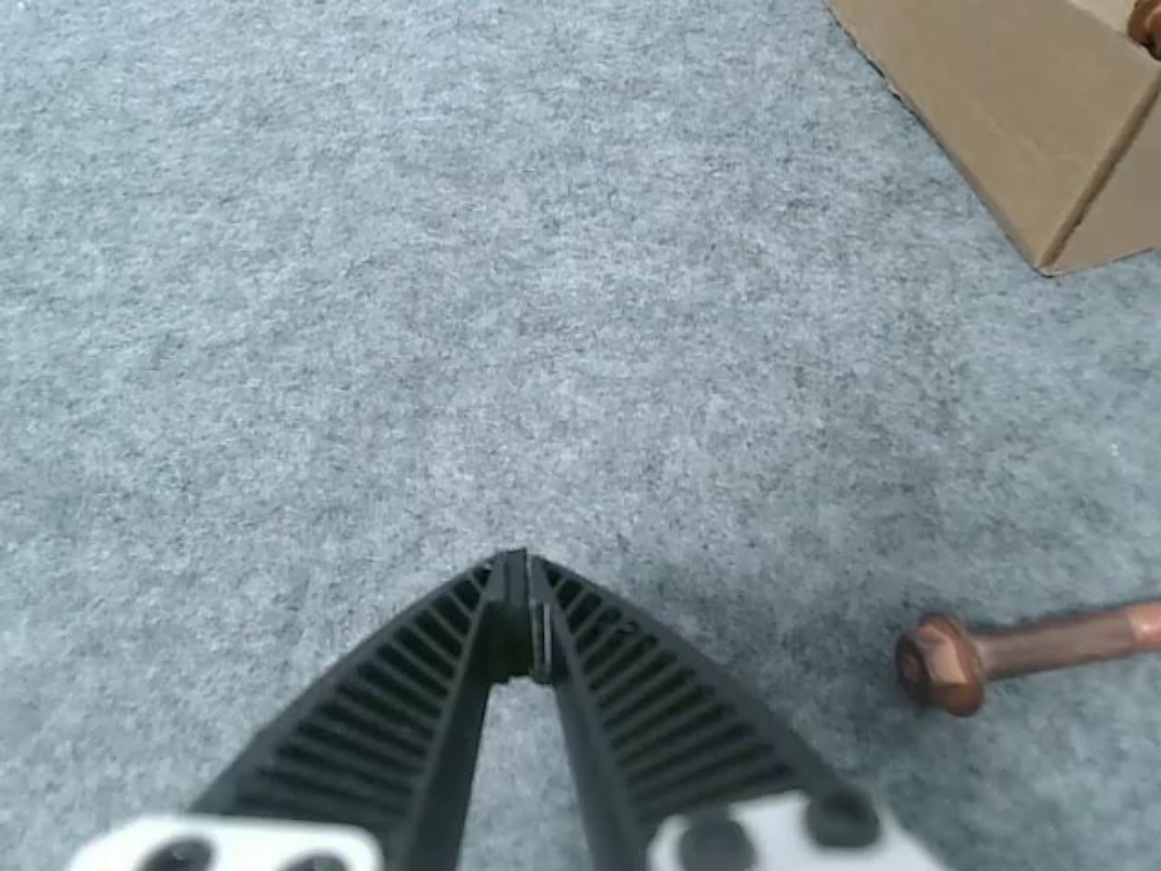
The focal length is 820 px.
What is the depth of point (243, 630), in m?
0.19
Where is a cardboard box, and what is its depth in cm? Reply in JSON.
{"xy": [1038, 91], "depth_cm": 20.2}
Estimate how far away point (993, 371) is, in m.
0.21
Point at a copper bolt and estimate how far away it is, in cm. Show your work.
Position in the image: (946, 663)
Edges: (898, 668), (1136, 654)
Size in the image = sqrt((1136 - 898)^2 + (668 - 654)^2) = 238 px
Physical size: about 4.8 cm
Distance = focal length * physical size / size in the image = 820 * 4.8 / 238 = 16.5 cm
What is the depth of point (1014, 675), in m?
0.16
